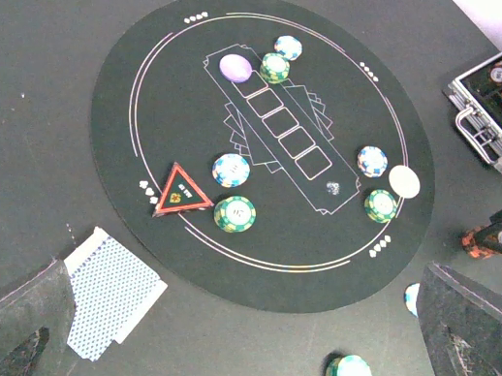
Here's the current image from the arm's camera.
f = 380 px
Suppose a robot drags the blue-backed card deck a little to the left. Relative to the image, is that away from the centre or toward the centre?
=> away from the centre
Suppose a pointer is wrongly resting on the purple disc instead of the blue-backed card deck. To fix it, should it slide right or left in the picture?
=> left
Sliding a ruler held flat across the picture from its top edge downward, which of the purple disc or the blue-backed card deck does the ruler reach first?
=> the purple disc
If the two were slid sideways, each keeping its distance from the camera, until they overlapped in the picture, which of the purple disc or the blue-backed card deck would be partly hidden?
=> the purple disc
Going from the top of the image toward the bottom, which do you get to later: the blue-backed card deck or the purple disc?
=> the blue-backed card deck
